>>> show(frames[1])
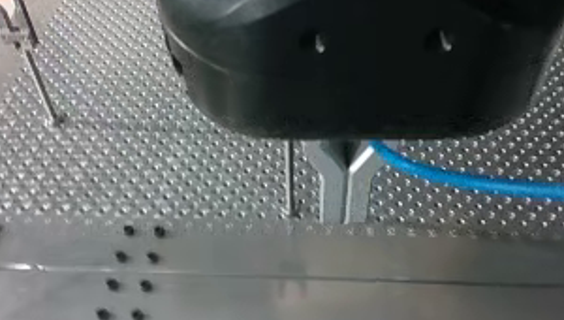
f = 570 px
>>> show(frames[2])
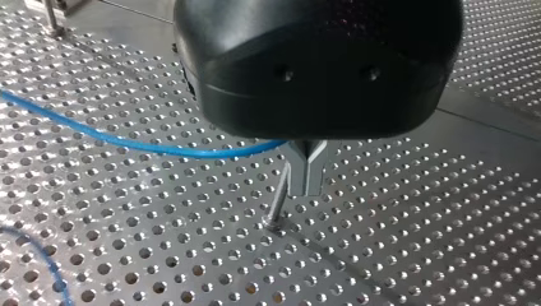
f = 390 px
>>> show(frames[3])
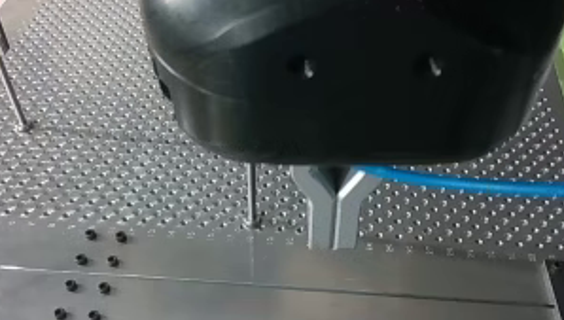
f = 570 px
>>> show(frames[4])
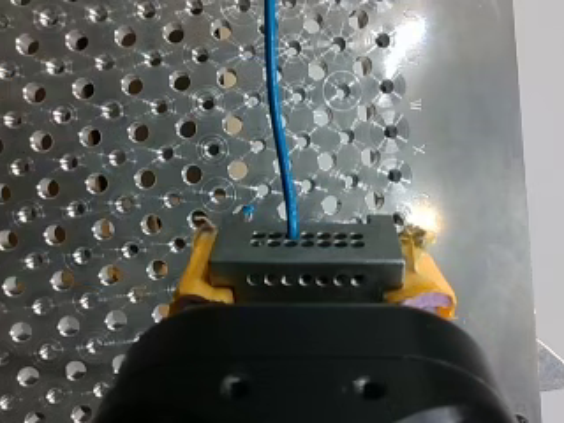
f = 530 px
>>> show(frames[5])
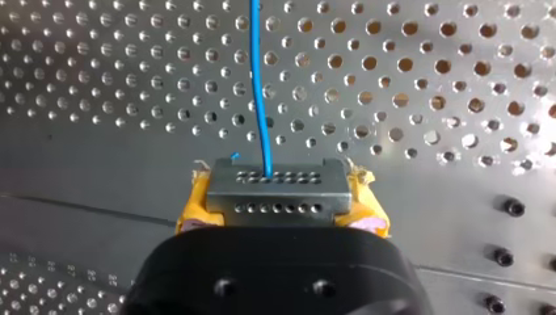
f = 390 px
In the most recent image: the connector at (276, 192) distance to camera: 114 millimetres
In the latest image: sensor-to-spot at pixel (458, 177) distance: 228 millimetres
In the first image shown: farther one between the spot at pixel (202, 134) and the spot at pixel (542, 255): The spot at pixel (202, 134)
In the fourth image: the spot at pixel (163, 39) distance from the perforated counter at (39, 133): 66 millimetres
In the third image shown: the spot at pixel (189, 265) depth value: 549 millimetres
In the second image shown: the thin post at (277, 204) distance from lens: 294 millimetres
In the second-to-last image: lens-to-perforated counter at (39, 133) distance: 230 millimetres
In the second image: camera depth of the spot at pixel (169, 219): 300 millimetres
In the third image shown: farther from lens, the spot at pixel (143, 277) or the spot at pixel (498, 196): The spot at pixel (498, 196)
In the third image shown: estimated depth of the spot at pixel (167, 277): 539 millimetres
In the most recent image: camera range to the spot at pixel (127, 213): 296 millimetres
